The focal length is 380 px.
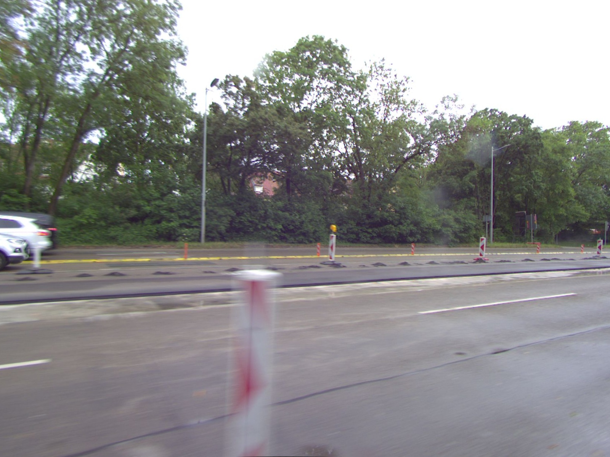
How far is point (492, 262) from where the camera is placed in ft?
61.2

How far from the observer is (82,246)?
19.0 meters

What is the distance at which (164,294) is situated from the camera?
7.91 m

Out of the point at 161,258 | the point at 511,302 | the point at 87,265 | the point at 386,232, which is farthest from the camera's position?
the point at 386,232

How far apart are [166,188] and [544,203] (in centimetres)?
4461

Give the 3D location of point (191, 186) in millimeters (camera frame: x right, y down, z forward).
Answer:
(-7489, -2695, 24391)

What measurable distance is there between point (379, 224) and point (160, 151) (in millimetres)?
19777

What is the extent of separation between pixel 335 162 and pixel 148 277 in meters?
34.8

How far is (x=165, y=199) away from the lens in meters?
23.3

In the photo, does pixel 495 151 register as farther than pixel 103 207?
Yes

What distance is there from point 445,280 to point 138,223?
1854 centimetres

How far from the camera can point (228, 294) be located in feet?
27.0

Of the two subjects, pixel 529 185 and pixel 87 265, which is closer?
pixel 87 265

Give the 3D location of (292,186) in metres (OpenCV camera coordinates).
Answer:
(-1.25, -3.92, 36.21)

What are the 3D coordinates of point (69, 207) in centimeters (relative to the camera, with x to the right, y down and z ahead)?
(-1453, -125, 2247)

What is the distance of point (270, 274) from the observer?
37.4ft

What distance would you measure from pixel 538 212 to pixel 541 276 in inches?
1613

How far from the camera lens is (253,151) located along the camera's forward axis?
26.9 metres

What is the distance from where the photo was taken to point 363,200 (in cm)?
3264

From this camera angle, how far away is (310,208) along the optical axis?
29.4m

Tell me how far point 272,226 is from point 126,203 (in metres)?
10.2

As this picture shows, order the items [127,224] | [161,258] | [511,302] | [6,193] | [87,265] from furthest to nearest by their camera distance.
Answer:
[127,224] > [6,193] > [161,258] > [87,265] > [511,302]

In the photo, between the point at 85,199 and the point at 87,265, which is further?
the point at 85,199
